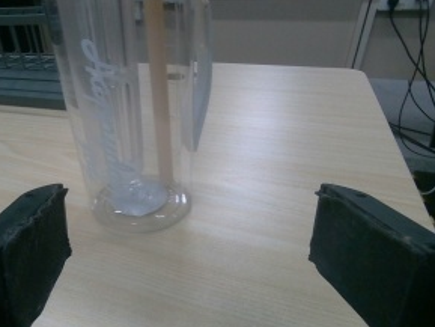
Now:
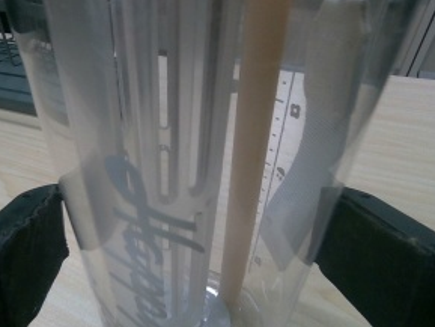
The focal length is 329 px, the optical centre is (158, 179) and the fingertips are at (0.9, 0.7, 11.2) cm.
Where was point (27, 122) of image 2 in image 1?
[21, 111]
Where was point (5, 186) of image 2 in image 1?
[9, 147]
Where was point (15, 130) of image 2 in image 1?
[11, 116]
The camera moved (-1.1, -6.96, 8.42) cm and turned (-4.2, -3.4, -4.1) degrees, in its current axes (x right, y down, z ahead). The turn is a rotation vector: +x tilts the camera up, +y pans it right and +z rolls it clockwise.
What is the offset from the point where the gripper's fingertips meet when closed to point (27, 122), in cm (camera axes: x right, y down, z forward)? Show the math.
In image 1: (21, 111)
Lens distortion: small
With the camera's turn undone = (21, 111) rotated by (4.2, 3.4, 4.1) degrees = (47, 78)
Parallax in y = 78 - 122 = -44 px
Pixels from centre = 78 - 179 = -101 px
Depth = (focal length · move down - pixels from centre · move ahead) / parallax = (329 · (-6.96) - (-101) · 8.42) / (-44) = (-2289.84 - (-850.42)) / (-44) = -1439.42 / (-44) = 32.7 cm
Right of the camera = (x - centre x) · depth / focal length = (27 - 158) · 32.7 / 329 = -13.0 cm
Down from the camera = (y - centre y) · depth / focal length = (122 - 179) · 32.7 / 329 = -5.7 cm
Offset = (right, down, depth) - fingertips = (-13.0, -5.7, 32.7) - (0.9, 0.7, 11.2) = (-13.9, -6.4, 21.5) cm
Between the fingers? no
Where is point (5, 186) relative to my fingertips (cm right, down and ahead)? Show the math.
In image 1: (9, 147)
Lens distortion: small
With the camera's turn undone = (9, 147) rotated by (4.2, 3.4, 4.1) degrees = (34, 114)
Parallax in y = 114 - 186 = -72 px
Pixels from centre = 114 - 179 = -65 px
Depth = (focal length · move down - pixels from centre · move ahead) / parallax = (329 · (-6.96) - (-65) · 8.42) / (-72) = (-2289.84 - (-547.3)) / (-72) = -1742.54 / (-72) = 24.2 cm
Right of the camera = (x - centre x) · depth / focal length = (5 - 158) · 24.2 / 329 = -11.3 cm
Down from the camera = (y - centre y) · depth / focal length = (186 - 179) · 24.2 / 329 = 0.5 cm
Offset = (right, down, depth) - fingertips = (-11.3, 0.5, 24.2) - (0.9, 0.7, 11.2) = (-12.2, -0.2, 13.0) cm
Between the fingers? no
